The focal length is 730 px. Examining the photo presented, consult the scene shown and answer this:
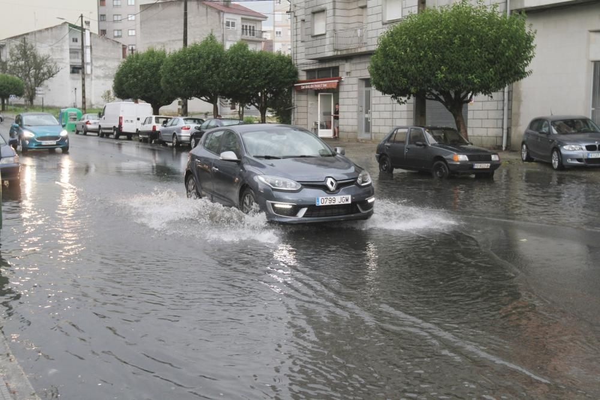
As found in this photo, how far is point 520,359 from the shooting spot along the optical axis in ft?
15.3

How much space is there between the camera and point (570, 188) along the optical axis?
1590 cm

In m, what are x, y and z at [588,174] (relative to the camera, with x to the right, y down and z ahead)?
(7.52, -0.67, 19.00)

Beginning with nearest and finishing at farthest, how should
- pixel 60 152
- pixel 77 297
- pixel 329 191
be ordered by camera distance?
pixel 77 297 → pixel 329 191 → pixel 60 152

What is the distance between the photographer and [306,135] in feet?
37.1

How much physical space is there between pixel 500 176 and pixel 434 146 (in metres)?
2.17

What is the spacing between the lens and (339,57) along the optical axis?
3856 centimetres

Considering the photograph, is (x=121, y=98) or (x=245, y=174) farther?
(x=121, y=98)

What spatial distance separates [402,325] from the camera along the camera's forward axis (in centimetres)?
543

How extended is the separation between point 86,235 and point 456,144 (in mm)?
11357

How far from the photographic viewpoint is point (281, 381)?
434cm

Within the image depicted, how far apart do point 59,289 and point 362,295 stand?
276 cm

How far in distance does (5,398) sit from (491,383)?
274 centimetres

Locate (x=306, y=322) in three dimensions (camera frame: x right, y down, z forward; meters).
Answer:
(0.05, 0.93, 5.53)

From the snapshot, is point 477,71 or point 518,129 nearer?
point 477,71

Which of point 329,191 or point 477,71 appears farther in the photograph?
point 477,71

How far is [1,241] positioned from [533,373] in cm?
708

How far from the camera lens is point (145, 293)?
6500 mm

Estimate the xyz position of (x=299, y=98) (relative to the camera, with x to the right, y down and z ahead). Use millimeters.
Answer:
(-53, -5944, 42781)

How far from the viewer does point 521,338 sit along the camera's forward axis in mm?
5090

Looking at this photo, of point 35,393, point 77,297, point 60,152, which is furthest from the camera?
point 60,152

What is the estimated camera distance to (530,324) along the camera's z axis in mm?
5441

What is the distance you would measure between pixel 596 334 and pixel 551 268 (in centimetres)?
238
